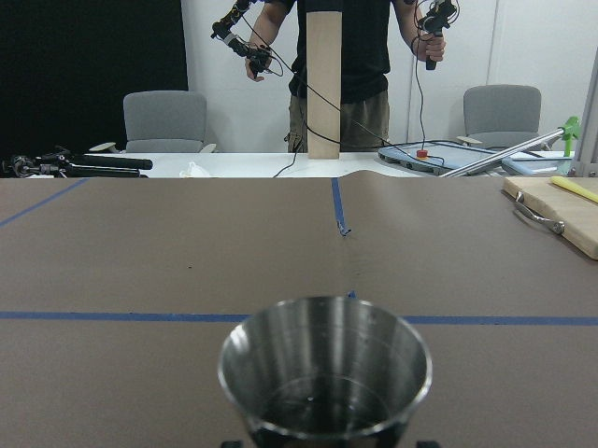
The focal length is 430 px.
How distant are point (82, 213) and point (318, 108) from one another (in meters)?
0.824

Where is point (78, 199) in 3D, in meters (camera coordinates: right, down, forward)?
(-0.309, -0.038, 0.608)

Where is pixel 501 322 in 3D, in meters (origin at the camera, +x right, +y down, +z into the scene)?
(0.147, 0.070, 0.316)

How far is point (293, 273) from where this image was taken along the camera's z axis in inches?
15.38

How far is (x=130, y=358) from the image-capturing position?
0.284 metres

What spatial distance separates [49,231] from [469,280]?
44.9 cm

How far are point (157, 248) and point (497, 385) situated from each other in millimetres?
333

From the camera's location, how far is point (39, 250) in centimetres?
44.7

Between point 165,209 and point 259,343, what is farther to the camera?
point 165,209

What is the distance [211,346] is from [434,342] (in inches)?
5.94

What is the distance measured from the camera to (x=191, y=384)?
0.261 metres

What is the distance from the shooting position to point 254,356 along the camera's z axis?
212 millimetres

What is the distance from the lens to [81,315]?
332mm

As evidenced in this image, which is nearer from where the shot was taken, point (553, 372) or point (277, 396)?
point (277, 396)

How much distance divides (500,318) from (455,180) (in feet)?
1.246

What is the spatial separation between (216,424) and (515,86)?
2.550 metres

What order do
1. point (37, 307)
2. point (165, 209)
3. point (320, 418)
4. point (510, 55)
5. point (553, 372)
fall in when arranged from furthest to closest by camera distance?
point (510, 55) > point (165, 209) > point (37, 307) > point (553, 372) > point (320, 418)

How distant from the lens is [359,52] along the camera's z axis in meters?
1.496

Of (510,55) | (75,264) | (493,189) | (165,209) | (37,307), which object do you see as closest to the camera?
(37,307)

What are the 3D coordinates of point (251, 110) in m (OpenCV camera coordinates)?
(-0.274, -0.666, 2.495)

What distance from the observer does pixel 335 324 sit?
222mm

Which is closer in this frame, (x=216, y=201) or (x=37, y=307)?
(x=37, y=307)

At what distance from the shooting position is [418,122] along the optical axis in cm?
252.0
